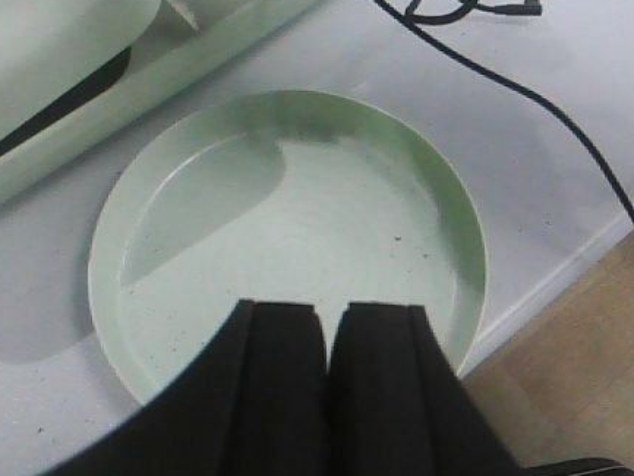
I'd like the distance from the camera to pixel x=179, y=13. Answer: about 34.1 centimeters
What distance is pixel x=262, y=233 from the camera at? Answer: about 35.6 centimeters
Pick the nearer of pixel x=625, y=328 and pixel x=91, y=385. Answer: pixel x=91, y=385
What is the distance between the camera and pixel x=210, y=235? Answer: about 35.4 centimeters
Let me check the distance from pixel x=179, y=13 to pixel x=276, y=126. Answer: about 7.5 centimeters
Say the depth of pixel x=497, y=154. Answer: about 38.4 centimeters
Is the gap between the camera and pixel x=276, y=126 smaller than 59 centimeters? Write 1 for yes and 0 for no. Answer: 1
